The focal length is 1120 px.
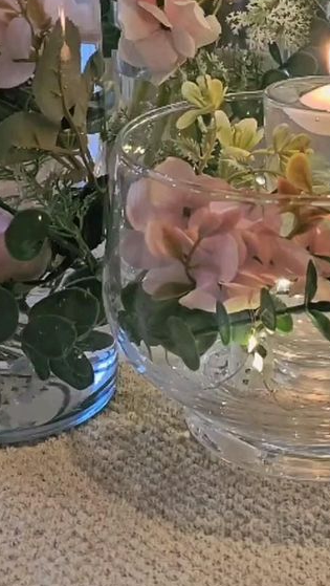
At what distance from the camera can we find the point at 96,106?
0.53m

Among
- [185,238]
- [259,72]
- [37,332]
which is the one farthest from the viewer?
[259,72]

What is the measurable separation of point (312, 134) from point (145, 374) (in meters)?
0.14

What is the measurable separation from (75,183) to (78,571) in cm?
17

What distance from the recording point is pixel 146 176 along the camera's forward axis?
17.5 inches

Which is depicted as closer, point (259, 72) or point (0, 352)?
point (0, 352)

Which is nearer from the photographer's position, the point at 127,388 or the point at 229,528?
the point at 229,528

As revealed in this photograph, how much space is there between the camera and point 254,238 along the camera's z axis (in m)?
0.42

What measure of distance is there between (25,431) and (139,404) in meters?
0.06

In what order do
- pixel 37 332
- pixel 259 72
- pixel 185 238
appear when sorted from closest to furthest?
pixel 185 238
pixel 37 332
pixel 259 72

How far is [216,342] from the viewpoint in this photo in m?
0.47

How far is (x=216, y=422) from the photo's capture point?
0.51 metres

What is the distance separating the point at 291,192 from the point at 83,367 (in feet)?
0.53

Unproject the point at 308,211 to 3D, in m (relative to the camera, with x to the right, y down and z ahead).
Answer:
(0.05, -0.03, 0.42)

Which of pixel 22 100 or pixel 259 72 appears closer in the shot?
pixel 22 100

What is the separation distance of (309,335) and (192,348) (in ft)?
0.33

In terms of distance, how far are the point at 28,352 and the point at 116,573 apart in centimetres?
12

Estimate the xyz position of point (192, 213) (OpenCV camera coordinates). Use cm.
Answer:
(1, -3, 43)

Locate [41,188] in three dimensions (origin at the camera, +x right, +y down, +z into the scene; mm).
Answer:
(-57, -48, 517)

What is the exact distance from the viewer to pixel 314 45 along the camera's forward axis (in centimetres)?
64

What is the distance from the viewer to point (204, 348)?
1.52ft

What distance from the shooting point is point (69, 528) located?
0.48 metres

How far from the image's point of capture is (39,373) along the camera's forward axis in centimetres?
53
